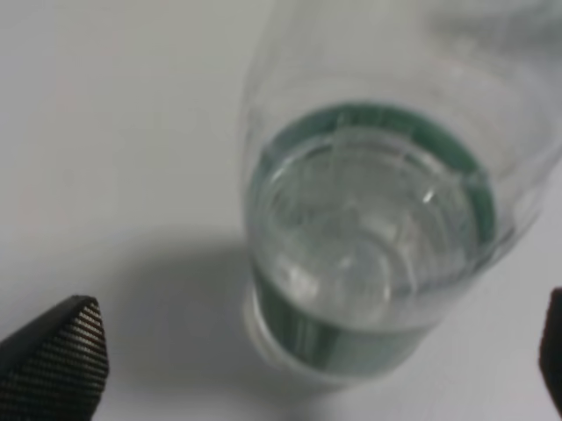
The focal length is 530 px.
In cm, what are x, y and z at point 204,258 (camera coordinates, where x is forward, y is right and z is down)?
(13.6, -2.1, 1.1)

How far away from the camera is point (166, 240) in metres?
0.137

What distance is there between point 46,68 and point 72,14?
0.078 ft

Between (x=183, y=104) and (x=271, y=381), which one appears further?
(x=183, y=104)

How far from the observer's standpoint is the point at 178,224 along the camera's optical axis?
140 millimetres

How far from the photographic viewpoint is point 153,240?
13.7 centimetres

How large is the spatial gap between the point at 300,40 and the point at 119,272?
0.098 m

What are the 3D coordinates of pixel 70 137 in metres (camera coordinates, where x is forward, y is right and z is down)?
(0.150, -0.060, -0.021)

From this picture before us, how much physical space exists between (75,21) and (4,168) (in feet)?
0.188

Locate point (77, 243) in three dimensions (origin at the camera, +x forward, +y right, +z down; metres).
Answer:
(0.134, -0.052, 0.007)

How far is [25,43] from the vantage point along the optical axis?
16.6 cm

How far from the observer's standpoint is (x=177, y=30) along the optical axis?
0.568ft

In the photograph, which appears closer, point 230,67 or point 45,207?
point 45,207

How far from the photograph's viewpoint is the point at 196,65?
167 mm

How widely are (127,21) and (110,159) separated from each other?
5.4 centimetres

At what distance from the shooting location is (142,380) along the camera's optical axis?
12.0 cm

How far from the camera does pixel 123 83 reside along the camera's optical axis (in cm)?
16.1

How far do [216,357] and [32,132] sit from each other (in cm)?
8.3

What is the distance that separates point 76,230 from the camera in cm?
13.6

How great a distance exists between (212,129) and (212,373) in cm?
7.0
